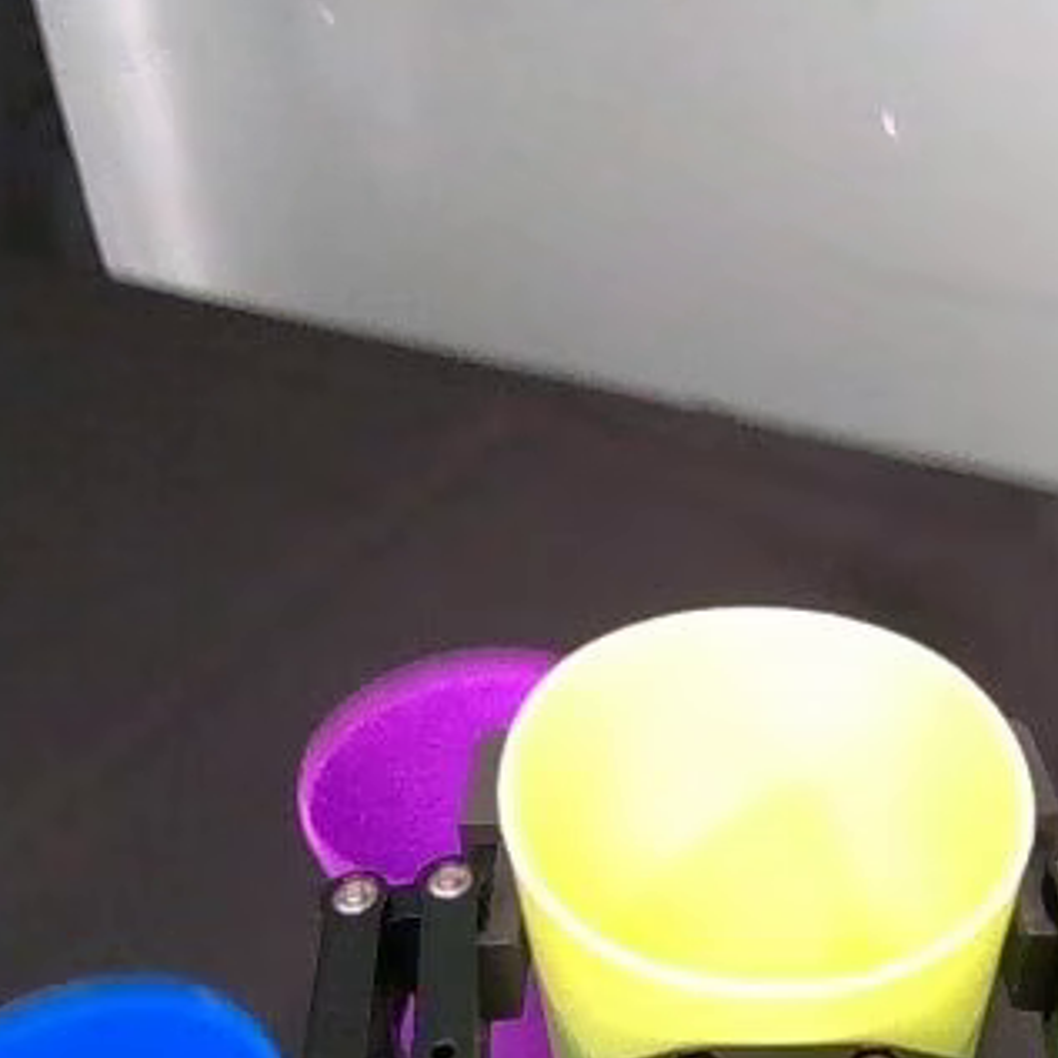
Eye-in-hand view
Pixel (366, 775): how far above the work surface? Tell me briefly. It's 2.8 in up.
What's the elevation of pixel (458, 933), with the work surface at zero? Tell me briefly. It's 5.3 in up.
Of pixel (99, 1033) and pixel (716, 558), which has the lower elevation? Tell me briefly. It's pixel (716, 558).
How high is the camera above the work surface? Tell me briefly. It's 9.7 in up.
